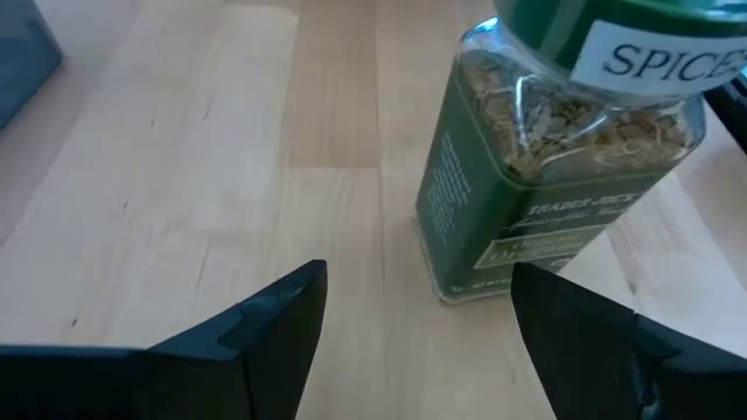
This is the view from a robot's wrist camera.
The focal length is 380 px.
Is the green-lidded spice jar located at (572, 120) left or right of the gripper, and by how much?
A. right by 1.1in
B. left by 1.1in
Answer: A
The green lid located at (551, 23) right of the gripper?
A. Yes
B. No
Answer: A
